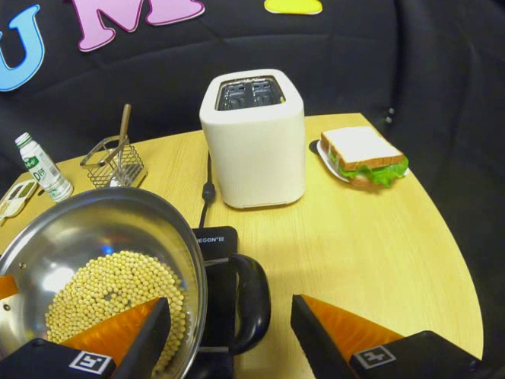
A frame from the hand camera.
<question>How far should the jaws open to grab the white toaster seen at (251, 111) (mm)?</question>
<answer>115mm</answer>
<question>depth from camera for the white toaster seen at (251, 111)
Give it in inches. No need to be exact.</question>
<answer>10in</answer>
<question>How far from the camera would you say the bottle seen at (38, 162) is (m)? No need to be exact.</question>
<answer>0.42m</answer>
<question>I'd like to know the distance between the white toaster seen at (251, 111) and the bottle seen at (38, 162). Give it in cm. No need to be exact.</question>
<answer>48cm</answer>
